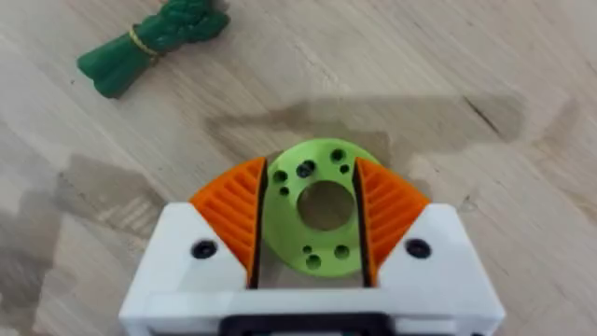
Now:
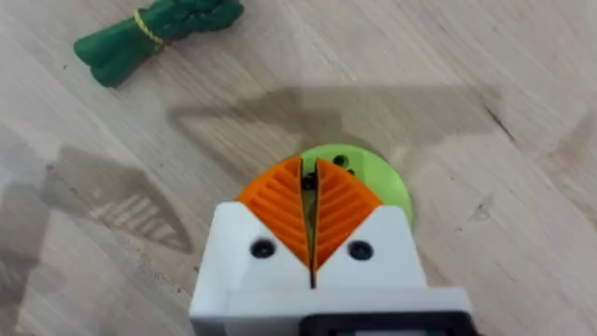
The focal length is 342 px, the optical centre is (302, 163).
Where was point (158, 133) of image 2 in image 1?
[156, 138]
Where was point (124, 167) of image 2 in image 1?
[127, 172]
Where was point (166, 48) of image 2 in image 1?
[160, 59]
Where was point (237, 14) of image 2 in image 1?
[223, 25]
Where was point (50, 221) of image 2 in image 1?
[63, 225]
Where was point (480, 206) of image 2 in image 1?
[467, 198]
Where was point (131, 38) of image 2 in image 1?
[127, 52]
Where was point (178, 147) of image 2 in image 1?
[175, 151]
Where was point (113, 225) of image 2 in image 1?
[118, 227]
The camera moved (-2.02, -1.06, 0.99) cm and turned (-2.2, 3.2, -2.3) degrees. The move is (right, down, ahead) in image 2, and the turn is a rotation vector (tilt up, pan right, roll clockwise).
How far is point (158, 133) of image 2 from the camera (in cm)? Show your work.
Same point in image 1: (156, 138)
Lens distortion: small
With the camera's turn undone = (156, 138) rotated by (2.2, -3.2, 2.3) degrees = (134, 118)
Shift in x = 134 − 158 = -24 px
Pixels from centre = 134 − 302 = -168 px
Depth = (focal length × move right − pixels from centre × move ahead) ÷ shift = (342 × (-2.02) − (-168) × 0.99) ÷ (-24) = (-690.84 − (-166.32)) ÷ (-24) = -524.52 ÷ (-24) = 21.9 cm
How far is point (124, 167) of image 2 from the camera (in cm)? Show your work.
Same point in image 1: (127, 172)
Lens distortion: small
With the camera's turn undone = (127, 172) rotated by (2.2, -3.2, 2.3) degrees = (102, 151)
Shift in x = 102 − 124 = -22 px
Pixels from centre = 102 − 302 = -200 px
Depth = (focal length × move right − pixels from centre × move ahead) ÷ shift = (342 × (-2.02) − (-200) × 0.99) ÷ (-22) = (-690.84 − (-198)) ÷ (-22) = -492.84 ÷ (-22) = 22.4 cm
